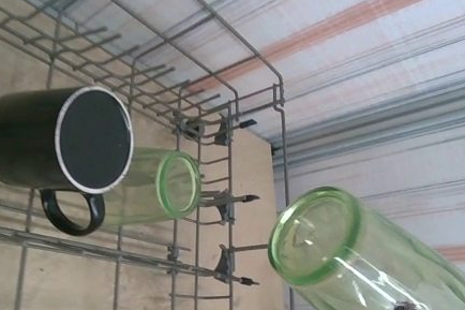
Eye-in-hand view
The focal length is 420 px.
Would nudging the camera rightward bring the green tumbler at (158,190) closer to the middle of the view? no
If the green tumbler and the mug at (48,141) got mixed up and traded places, where would the mug sit relative to the green tumbler afterward, right or left? right
Which has less clearance from the photo's top edge, the mug or the green tumbler? the mug
